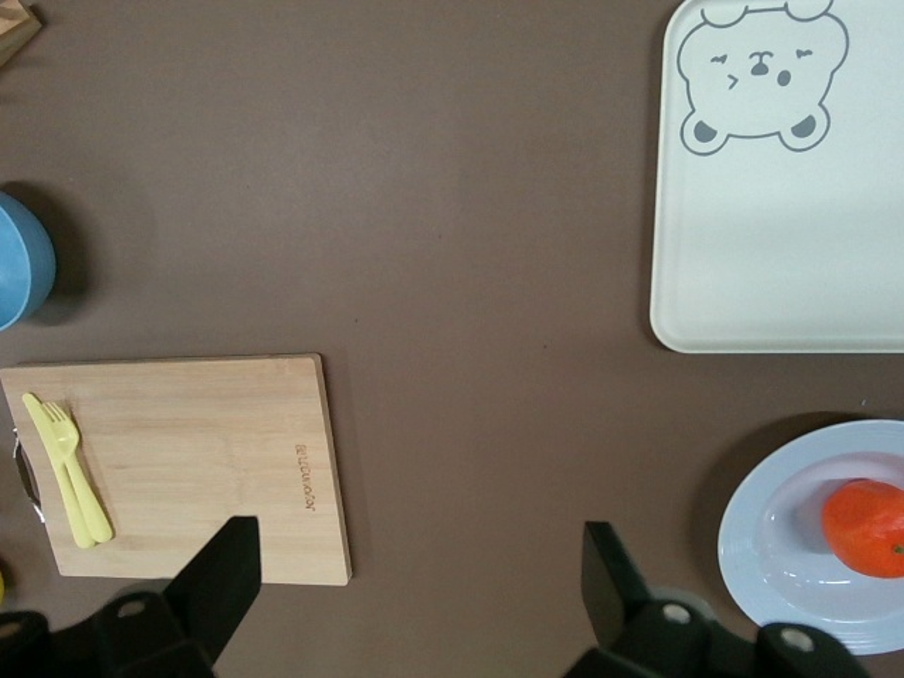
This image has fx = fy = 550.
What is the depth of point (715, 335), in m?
0.448
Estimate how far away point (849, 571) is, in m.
0.479
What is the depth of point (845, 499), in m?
0.445
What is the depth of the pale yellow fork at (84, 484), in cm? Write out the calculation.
True span ~ 15.2 cm
Edge pixels: (56, 405), (105, 541)
Span in pixels = sqrt((105 - 56)**2 + (541 - 405)**2) = 145 px
Depth = focal length * true span / span in pixels = 550 * 15.2 / 145 = 57.7 cm
